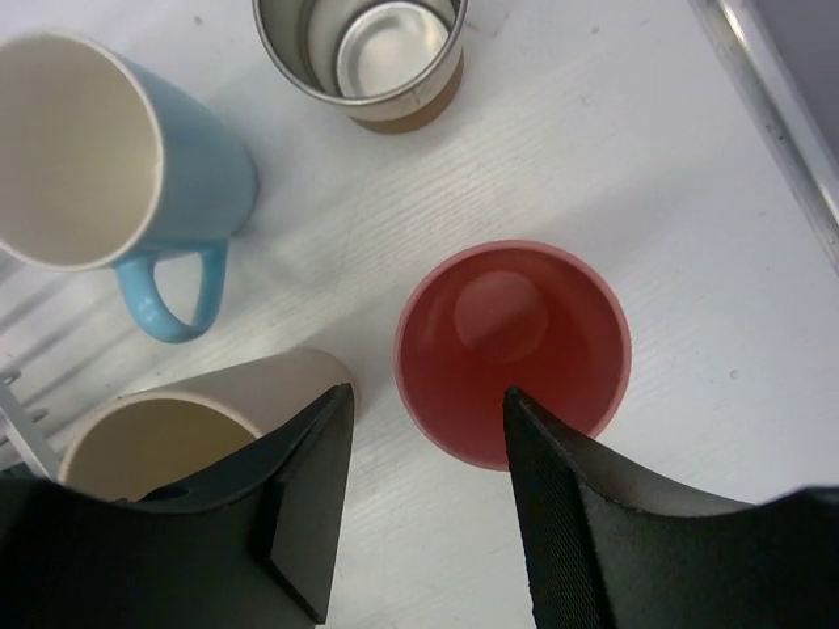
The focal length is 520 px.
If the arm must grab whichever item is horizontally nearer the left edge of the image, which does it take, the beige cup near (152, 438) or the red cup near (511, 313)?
the beige cup
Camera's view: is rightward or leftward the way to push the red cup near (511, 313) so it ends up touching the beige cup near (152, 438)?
leftward
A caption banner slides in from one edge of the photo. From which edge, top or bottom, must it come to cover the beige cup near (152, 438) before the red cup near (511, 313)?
bottom
